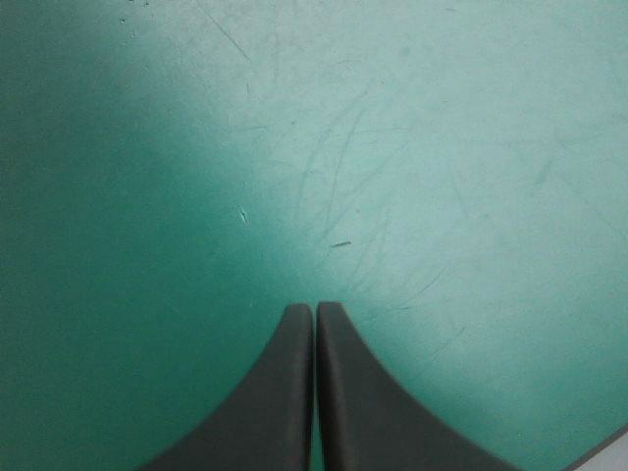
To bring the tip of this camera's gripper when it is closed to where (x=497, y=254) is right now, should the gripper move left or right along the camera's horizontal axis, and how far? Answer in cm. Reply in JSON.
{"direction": "right", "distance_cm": 8.4}

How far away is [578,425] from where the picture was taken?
20.1 cm

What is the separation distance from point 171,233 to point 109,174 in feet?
0.16

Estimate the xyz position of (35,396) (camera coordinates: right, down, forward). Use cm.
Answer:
(-13.1, 8.9, 23.4)

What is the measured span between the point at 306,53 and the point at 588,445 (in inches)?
8.76

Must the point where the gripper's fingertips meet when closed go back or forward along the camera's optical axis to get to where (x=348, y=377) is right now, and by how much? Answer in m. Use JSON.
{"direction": "back", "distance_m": 0.037}

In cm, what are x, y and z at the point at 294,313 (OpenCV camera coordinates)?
(-0.3, 2.3, 10.9)

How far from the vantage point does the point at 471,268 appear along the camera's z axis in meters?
0.22

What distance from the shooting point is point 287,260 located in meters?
0.23

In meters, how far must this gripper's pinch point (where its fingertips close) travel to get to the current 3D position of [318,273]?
0.11

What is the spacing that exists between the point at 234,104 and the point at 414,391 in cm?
16.6

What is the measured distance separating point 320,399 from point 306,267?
0.425 feet

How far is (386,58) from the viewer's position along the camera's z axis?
0.830 ft

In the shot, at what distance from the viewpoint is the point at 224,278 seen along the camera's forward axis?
0.772 ft

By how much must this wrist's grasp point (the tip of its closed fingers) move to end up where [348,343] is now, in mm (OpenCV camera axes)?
(6, -6, -26)

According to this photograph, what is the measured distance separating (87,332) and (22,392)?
0.135ft

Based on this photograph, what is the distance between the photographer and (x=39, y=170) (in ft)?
0.87

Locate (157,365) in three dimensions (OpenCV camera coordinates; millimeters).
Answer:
(-72, 73, 229)

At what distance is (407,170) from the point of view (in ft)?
0.78

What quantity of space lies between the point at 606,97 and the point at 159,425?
258 millimetres

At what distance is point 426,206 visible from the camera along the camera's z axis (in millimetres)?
231

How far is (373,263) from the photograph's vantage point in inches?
8.97
